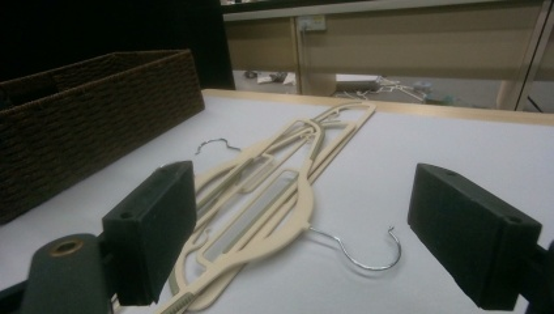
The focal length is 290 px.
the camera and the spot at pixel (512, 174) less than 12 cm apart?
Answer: nope
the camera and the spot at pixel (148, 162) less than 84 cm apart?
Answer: yep
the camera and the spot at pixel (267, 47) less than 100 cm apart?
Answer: nope
